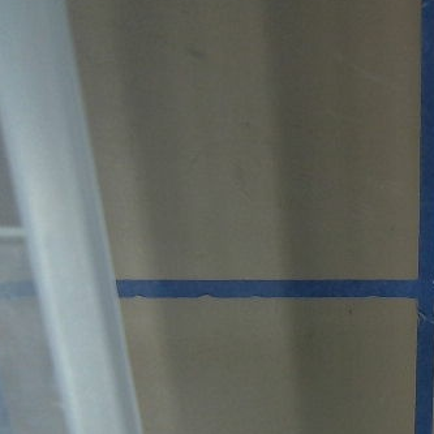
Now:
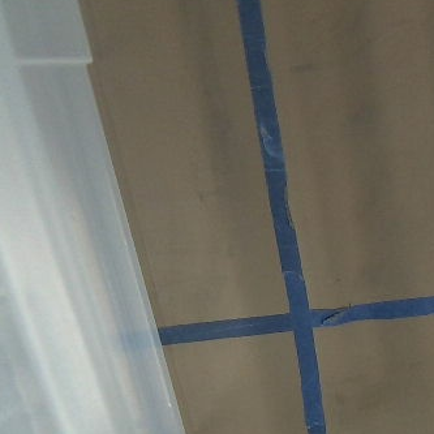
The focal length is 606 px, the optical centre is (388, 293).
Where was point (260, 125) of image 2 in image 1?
out of view
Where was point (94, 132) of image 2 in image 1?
out of view
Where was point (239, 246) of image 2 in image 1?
out of view
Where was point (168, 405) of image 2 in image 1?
out of view
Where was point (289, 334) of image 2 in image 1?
out of view
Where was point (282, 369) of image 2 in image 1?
out of view
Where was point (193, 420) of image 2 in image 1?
out of view
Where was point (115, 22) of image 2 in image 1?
out of view
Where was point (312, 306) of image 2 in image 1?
out of view
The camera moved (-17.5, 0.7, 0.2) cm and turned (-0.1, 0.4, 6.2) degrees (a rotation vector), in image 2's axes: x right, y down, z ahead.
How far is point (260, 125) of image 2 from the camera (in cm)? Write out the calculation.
Match in image 1: out of view, so can't triangulate
Estimated depth ≈ 28.0 cm
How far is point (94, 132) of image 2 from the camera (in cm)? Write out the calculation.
Match in image 1: out of view, so can't triangulate
Estimated depth ≈ 27.5 cm
